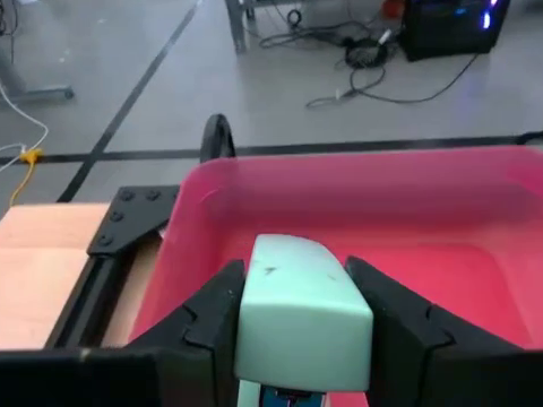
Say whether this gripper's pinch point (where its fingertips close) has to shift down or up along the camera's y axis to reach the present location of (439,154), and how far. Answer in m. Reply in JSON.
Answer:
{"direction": "up", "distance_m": 0.045}

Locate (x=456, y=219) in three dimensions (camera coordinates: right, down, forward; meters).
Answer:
(0.110, 0.010, 0.221)

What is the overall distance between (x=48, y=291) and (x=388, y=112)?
5.760 ft

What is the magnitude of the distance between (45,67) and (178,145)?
5.593 feet

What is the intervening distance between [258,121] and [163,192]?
5.418 feet

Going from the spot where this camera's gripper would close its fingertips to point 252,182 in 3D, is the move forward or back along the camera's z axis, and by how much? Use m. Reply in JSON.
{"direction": "forward", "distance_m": 0.103}

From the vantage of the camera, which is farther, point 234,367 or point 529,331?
point 529,331

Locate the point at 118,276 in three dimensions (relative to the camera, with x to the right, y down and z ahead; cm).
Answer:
(-9.4, 4.5, 21.9)

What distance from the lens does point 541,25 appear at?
7.074 ft

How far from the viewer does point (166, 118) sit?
77.98 inches

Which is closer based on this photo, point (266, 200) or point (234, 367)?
point (234, 367)

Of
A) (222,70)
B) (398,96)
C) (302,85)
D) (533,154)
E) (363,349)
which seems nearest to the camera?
(363,349)

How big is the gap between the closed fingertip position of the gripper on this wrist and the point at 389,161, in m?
0.110

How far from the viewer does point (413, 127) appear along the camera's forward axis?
1662 millimetres

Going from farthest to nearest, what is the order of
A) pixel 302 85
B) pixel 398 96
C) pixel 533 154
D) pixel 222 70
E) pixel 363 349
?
pixel 222 70 > pixel 302 85 > pixel 398 96 > pixel 533 154 > pixel 363 349

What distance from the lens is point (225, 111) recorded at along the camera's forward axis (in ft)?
6.402

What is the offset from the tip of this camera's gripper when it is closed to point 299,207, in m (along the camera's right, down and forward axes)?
(0.011, -0.018, 0.112)

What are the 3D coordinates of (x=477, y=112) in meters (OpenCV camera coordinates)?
(0.925, -0.409, 1.674)

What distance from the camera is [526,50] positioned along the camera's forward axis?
1993 mm

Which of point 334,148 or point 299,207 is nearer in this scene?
point 299,207

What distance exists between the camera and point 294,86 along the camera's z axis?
204.5 cm

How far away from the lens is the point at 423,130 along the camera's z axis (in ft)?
5.363

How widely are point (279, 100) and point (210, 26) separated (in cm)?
129.3

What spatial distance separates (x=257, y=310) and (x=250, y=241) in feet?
0.517

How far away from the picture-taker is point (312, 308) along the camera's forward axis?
7.5cm

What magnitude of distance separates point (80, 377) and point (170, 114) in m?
2.106

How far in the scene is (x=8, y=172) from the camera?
5.964ft
